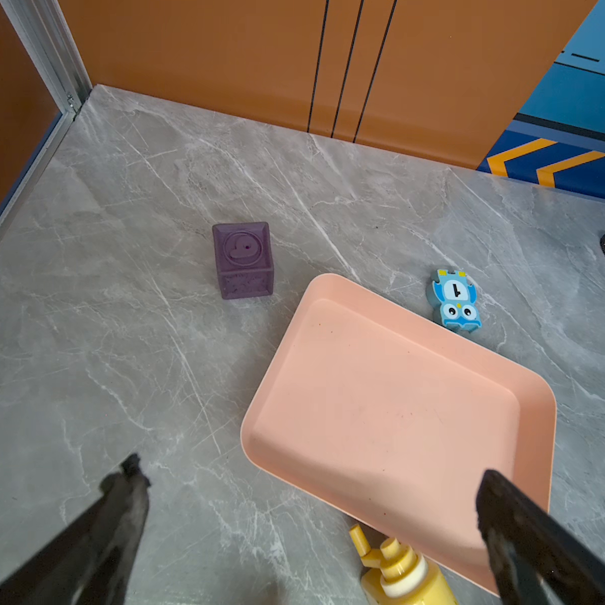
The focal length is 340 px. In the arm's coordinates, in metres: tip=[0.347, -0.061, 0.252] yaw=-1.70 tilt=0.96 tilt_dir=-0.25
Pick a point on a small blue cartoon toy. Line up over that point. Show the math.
Small blue cartoon toy: pixel (454, 297)
Going straight down, the gripper lands at: (271, 486)
Error right in the image ~ 0.196 m
Error up in the image ~ 0.180 m
Image right, in the arm's axes = (cos(yaw), sin(yaw)) = (cos(-1.70), sin(-1.70)) = (-0.129, -0.992)
Image up, in the arm's axes = (-sin(yaw), cos(yaw)) = (0.992, -0.129)
Move = error right * image right + error up * image up = 0.196 * (-0.129, -0.992) + 0.180 * (0.992, -0.129) = (0.153, -0.218) m
Goal = tip + move = (0.347, -0.061) + (0.153, -0.218) = (0.500, -0.279) m
Distance to move = sqrt(0.153**2 + (-0.218)**2) = 0.266 m
Already lined up (within 0.02 m)? 0.266 >= 0.02, so no
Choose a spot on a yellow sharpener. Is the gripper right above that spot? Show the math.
Yellow sharpener: pixel (406, 573)
Going straight down, the gripper lands at: (271, 486)
Error right in the image ~ 0.088 m
Error up in the image ~ -0.048 m
Image right, in the arm's axes = (cos(yaw), sin(yaw)) = (cos(-1.70), sin(-1.70)) = (-0.129, -0.992)
Image up, in the arm's axes = (-sin(yaw), cos(yaw)) = (0.992, -0.129)
Move = error right * image right + error up * image up = 0.088 * (-0.129, -0.992) + (-0.048) * (0.992, -0.129) = (-0.059, -0.081) m
Goal = tip + move = (0.347, -0.061) + (-0.059, -0.081) = (0.288, -0.142) m
Distance to move = sqrt((-0.059)**2 + (-0.081)**2) = 0.100 m
Lined up (within 0.02 m)? 0.100 >= 0.02, so no
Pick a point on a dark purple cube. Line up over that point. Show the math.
Dark purple cube: pixel (243, 258)
Going straight down, the gripper lands at: (271, 486)
Error right in the image ~ -0.041 m
Error up in the image ~ 0.185 m
Image right, in the arm's axes = (cos(yaw), sin(yaw)) = (cos(-1.70), sin(-1.70)) = (-0.129, -0.992)
Image up, in the arm's axes = (-sin(yaw), cos(yaw)) = (0.992, -0.129)
Move = error right * image right + error up * image up = -0.041 * (-0.129, -0.992) + 0.185 * (0.992, -0.129) = (0.189, 0.017) m
Goal = tip + move = (0.347, -0.061) + (0.189, 0.017) = (0.536, -0.044) m
Distance to move = sqrt(0.189**2 + 0.017**2) = 0.190 m
Already lined up (within 0.02 m)? 0.190 >= 0.02, so no
